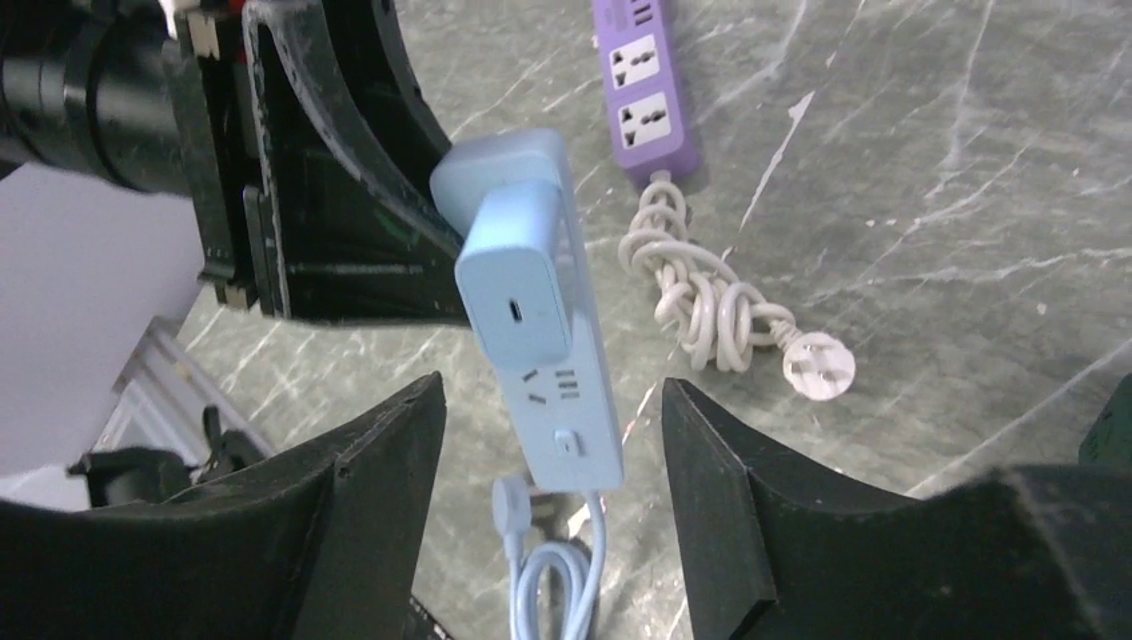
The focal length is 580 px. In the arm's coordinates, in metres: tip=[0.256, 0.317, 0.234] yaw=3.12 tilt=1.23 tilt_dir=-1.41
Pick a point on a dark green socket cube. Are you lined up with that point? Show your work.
Dark green socket cube: at (1105, 447)
Where the gripper would land, going straight down: (741, 453)
Error right in the picture ≈ 0.155 m
Error up in the picture ≈ -0.007 m
Picture right, in the arm's axes = (cos(yaw), sin(yaw)) = (cos(3.12), sin(3.12)) = (-1.000, 0.022)
Picture up, in the arm's axes = (-sin(yaw), cos(yaw)) = (-0.022, -1.000)
Move = error right × picture right + error up × picture up = 0.155 × (-1.000, 0.022) + (-0.007) × (-0.022, -1.000) = (-0.155, 0.010) m
New position = tip + move = (0.256, 0.317) + (-0.155, 0.010) = (0.101, 0.327) m
Length of the move = √((-0.155)² + 0.010²) = 0.155 m
Lined up (within 0.02 m)? 0.155 ≥ 0.02, so no
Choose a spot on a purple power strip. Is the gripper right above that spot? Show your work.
Purple power strip: at (650, 132)
Where the gripper would land, going straight down: (741, 453)
Error right in the picture ≈ -0.032 m
Error up in the picture ≈ 0.206 m
Picture right, in the arm's axes = (cos(yaw), sin(yaw)) = (cos(3.12), sin(3.12)) = (-1.000, 0.022)
Picture up, in the arm's axes = (-sin(yaw), cos(yaw)) = (-0.022, -1.000)
Move = error right × picture right + error up × picture up = -0.032 × (-1.000, 0.022) + 0.206 × (-0.022, -1.000) = (0.027, -0.207) m
New position = tip + move = (0.256, 0.317) + (0.027, -0.207) = (0.283, 0.110) m
Length of the move = √(0.027² + (-0.207)²) = 0.209 m
Lined up (within 0.02 m)? 0.209 ≥ 0.02, so no
